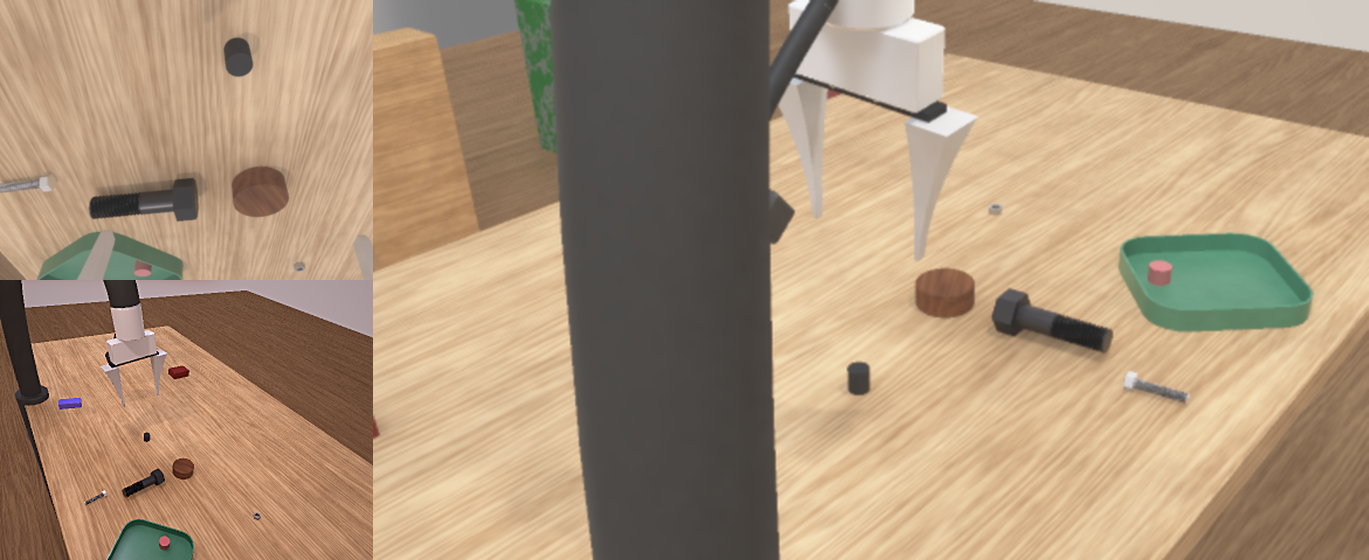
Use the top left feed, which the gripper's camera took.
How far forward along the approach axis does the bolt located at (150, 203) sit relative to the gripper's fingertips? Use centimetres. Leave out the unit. 11.0
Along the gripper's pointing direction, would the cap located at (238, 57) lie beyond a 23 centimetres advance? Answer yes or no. No
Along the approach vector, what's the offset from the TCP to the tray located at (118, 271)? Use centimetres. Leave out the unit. 13.6
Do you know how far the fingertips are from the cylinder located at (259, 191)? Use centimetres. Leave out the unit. 16.7
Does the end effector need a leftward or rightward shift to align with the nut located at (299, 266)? right
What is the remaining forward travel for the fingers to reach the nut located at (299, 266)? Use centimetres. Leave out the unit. 15.5
